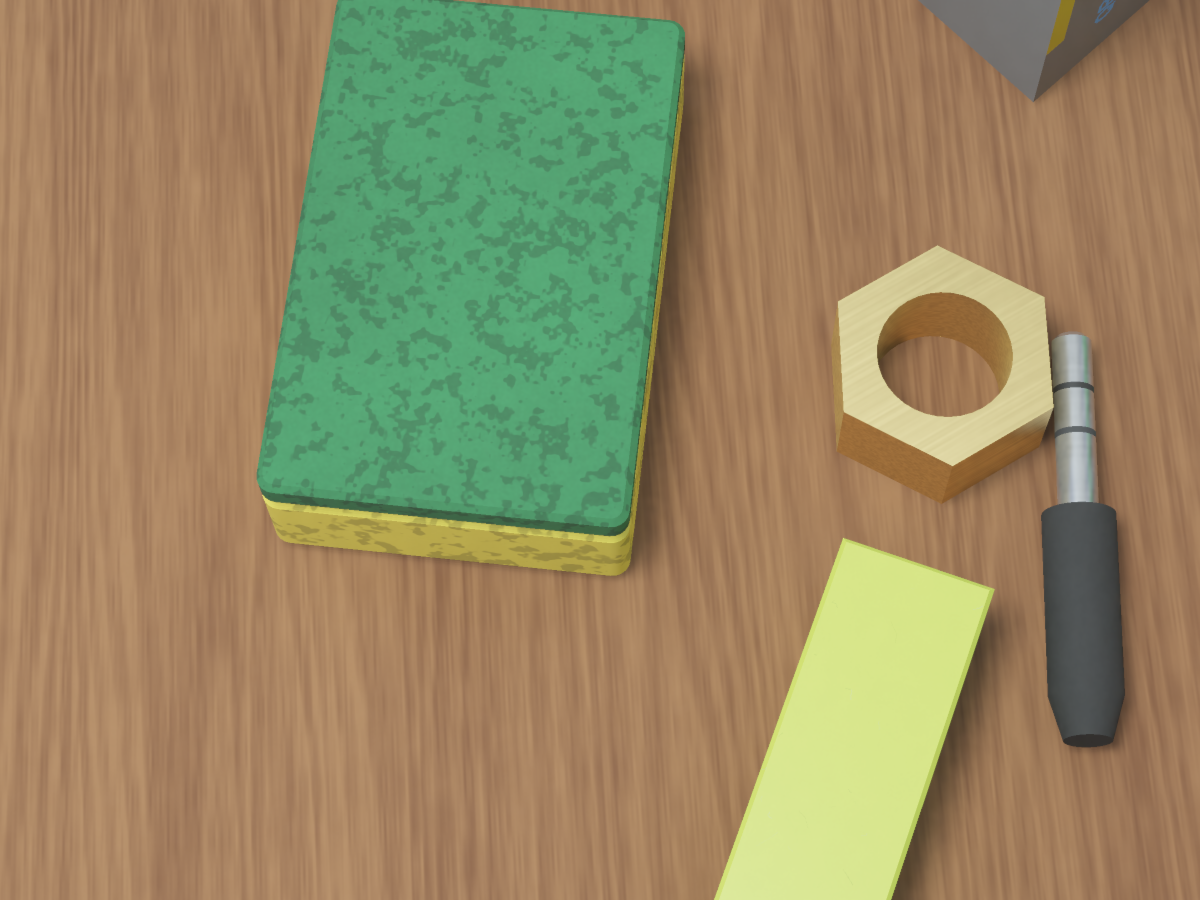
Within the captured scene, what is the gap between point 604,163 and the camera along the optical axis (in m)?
0.43

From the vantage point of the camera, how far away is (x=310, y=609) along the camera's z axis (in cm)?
42.7

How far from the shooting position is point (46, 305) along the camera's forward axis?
1.465 feet

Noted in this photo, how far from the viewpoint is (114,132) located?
0.46 m

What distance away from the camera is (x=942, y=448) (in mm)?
417

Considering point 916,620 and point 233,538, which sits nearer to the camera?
point 916,620

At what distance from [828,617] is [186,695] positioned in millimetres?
100

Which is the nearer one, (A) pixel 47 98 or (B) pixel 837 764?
(B) pixel 837 764

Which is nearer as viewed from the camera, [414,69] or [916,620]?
[916,620]

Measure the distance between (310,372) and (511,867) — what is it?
80 mm

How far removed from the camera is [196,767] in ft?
1.37

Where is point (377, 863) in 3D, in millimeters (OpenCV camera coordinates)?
(-33, 62, 412)

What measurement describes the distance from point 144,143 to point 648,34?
0.289 feet

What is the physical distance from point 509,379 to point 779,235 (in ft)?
0.20

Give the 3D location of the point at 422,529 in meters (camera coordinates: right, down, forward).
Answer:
(-0.027, 0.012, 0.416)

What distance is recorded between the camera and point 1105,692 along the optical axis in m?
0.41

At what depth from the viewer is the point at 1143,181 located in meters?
0.45
